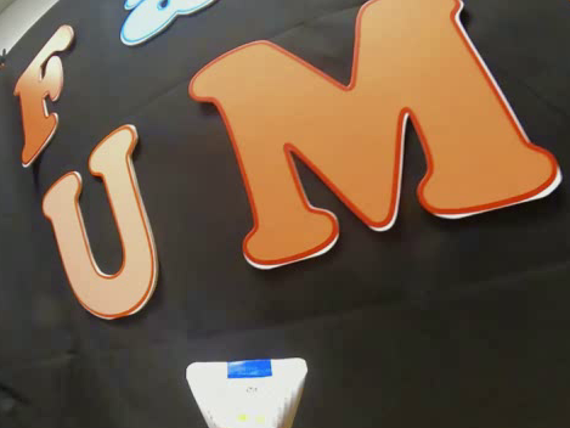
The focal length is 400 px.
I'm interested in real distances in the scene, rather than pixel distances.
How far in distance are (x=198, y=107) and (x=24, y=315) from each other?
0.580 metres

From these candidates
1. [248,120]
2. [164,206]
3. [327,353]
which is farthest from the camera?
[164,206]

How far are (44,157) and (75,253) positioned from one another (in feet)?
0.828

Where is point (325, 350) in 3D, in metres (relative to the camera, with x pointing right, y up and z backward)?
(0.047, -0.170, -0.406)

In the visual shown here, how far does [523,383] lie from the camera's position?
0.315 m

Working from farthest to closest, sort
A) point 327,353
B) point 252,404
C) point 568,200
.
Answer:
point 327,353 → point 568,200 → point 252,404

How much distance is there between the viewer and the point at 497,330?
1.089ft

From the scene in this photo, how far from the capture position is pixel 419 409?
1.176 feet

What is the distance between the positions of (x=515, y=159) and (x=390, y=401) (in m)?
0.317

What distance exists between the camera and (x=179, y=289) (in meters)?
0.492

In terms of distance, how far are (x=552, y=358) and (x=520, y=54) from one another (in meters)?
0.354

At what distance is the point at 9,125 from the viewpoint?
0.750 meters

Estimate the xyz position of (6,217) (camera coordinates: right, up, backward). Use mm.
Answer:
(-594, 25, -692)

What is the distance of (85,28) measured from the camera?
0.665 metres

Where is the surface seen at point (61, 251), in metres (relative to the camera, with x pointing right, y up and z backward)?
(-0.401, -0.059, -0.618)

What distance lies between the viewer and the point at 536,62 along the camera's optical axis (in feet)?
1.041

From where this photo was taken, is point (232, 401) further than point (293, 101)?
No

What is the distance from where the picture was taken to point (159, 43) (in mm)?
546

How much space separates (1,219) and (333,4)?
2.566ft

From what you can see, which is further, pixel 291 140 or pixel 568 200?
pixel 291 140

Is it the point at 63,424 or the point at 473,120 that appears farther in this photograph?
the point at 63,424

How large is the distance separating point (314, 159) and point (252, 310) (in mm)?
209

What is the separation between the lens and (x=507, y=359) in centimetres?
32.5
